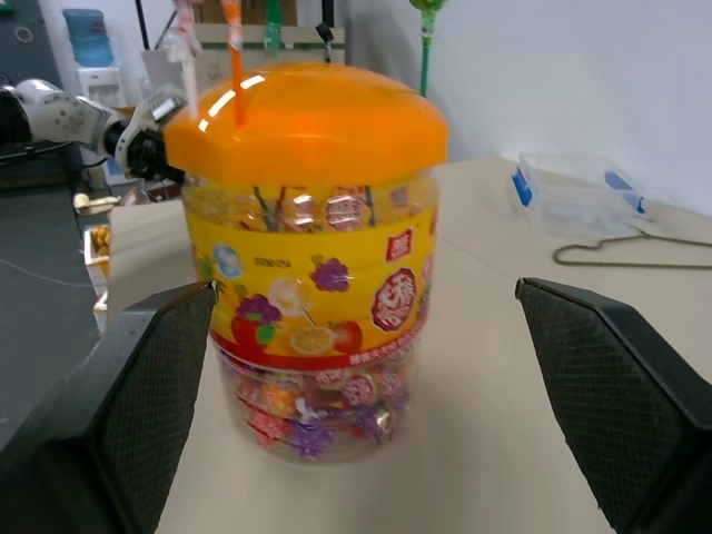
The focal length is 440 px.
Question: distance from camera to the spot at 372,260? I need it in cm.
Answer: 18.5cm

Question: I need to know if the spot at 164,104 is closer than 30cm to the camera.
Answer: No

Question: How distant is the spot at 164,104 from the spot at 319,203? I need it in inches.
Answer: 14.8in

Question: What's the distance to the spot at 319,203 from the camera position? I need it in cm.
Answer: 17.0cm

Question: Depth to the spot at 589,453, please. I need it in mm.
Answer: 75mm

